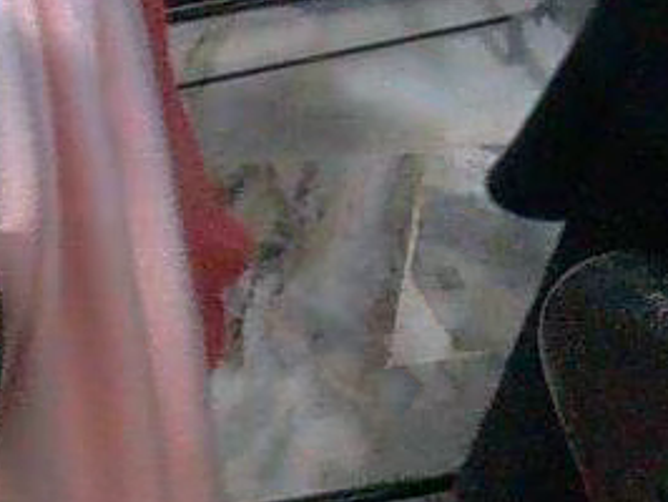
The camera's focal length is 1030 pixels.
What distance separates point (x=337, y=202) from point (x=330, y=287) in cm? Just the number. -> 10.6
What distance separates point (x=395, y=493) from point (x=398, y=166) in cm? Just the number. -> 36.2
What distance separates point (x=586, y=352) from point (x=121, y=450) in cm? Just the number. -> 5.2
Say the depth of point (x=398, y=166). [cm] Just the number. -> 104.5
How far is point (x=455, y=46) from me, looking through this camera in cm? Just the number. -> 116.1
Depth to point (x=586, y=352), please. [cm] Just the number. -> 9.6
